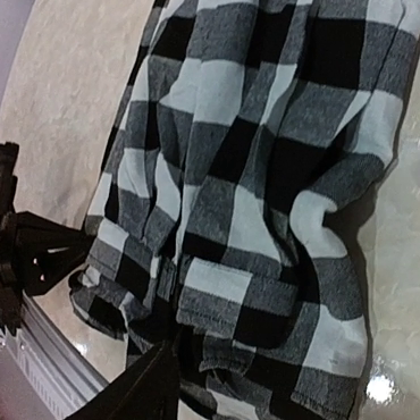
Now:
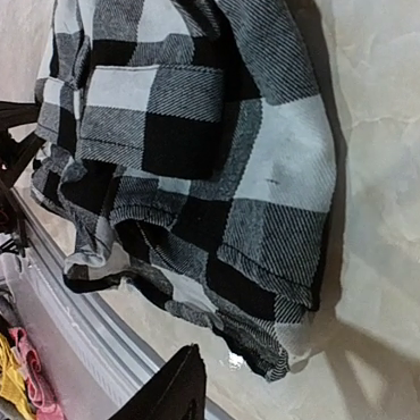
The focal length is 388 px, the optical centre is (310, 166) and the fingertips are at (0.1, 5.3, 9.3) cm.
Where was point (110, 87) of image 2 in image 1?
[209, 279]
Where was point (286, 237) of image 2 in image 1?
[340, 392]
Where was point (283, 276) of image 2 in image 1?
[335, 411]
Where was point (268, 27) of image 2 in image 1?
[343, 280]
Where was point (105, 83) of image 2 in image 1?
[203, 273]
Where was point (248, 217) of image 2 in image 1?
[315, 379]
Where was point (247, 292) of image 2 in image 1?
[306, 418]
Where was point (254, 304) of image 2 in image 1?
out of view
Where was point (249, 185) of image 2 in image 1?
[314, 359]
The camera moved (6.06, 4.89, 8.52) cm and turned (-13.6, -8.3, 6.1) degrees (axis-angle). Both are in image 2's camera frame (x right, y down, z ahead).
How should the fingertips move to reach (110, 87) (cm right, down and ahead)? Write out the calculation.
In image 1: (209, 279)
Lens distortion: too large to triangulate
Depth ≈ 14.4 cm
Right of the camera ≈ -8.3 cm
Down from the camera ≈ -3.3 cm
From the fingertips = (right, down, depth) - fingertips = (-8.3, -3.3, 14.4) - (0.1, 5.3, 9.3) = (-8.4, -8.6, 5.1) cm
Would the fingertips close on that exact spot? no
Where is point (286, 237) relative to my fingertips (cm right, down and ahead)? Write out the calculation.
In image 1: (340, 392)
Lens distortion: too large to triangulate
Depth ≈ 11.5 cm
Right of the camera = (x - centre x) * depth / focal length = (286 - 310) * 11.5 / 388 = -0.7 cm
Down from the camera = (y - centre y) * depth / focal length = (237 - 166) * 11.5 / 388 = 2.1 cm
From the fingertips = (right, down, depth) - fingertips = (-0.7, 2.1, 11.5) - (0.1, 5.3, 9.3) = (-0.8, -3.2, 2.2) cm
Would the fingertips close on that exact spot? no
